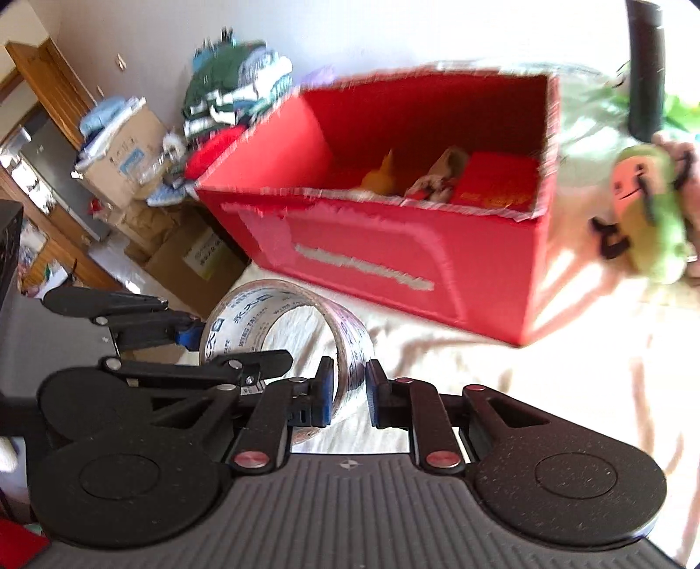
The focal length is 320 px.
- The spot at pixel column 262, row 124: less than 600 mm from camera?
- Yes
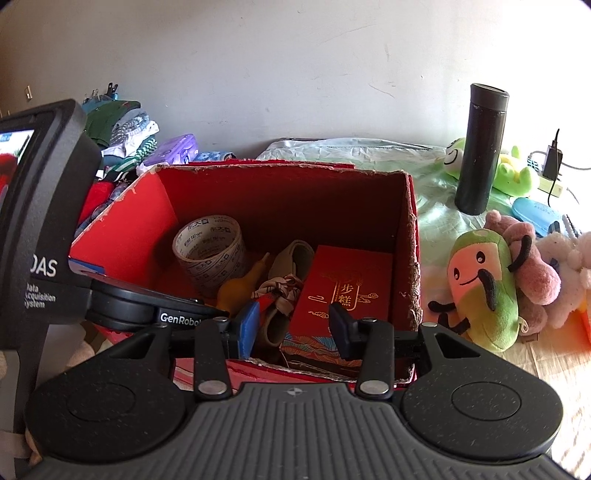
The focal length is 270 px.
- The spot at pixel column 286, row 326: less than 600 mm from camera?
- Yes
